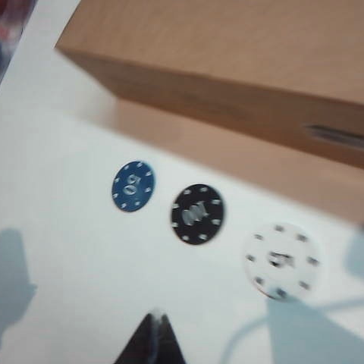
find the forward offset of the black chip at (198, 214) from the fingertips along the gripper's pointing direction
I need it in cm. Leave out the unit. 11.2
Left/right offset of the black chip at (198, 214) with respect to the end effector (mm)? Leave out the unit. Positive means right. 13
